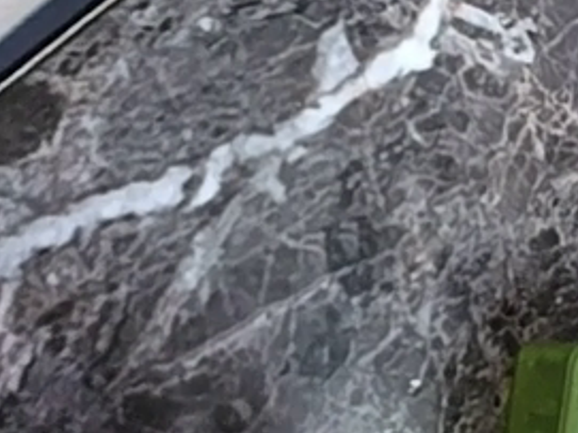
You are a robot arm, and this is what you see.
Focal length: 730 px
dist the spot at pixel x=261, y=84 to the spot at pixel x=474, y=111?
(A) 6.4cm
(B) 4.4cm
(B) 4.4cm

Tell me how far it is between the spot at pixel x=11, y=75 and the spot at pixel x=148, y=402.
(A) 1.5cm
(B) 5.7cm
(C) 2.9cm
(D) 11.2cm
(B) 5.7cm

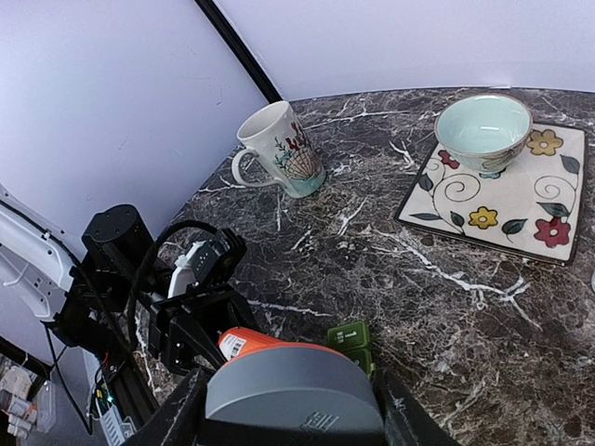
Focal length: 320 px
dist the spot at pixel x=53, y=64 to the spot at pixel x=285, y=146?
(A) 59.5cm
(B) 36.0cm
(A) 59.5cm

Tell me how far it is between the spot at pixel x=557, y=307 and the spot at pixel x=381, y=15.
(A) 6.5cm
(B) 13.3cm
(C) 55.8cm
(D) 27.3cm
(C) 55.8cm

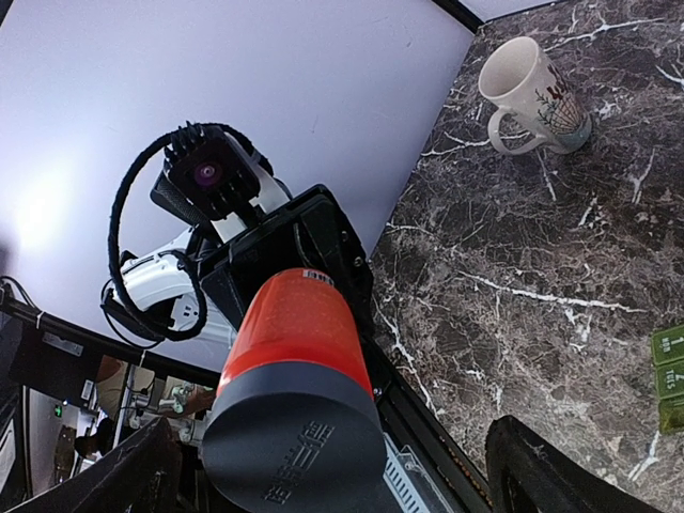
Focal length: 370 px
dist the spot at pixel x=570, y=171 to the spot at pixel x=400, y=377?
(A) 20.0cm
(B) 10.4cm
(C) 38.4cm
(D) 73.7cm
(C) 38.4cm

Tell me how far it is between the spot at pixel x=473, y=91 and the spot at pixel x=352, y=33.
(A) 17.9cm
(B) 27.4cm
(B) 27.4cm

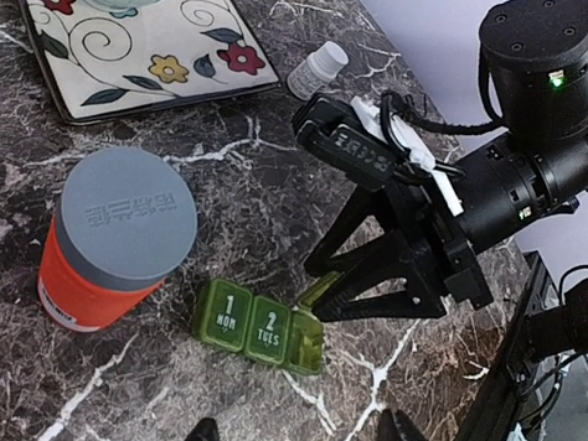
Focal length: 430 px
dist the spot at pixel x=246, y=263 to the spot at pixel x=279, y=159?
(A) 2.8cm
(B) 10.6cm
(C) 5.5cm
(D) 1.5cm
(B) 10.6cm

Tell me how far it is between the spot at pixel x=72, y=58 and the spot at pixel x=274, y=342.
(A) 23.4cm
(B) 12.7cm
(A) 23.4cm

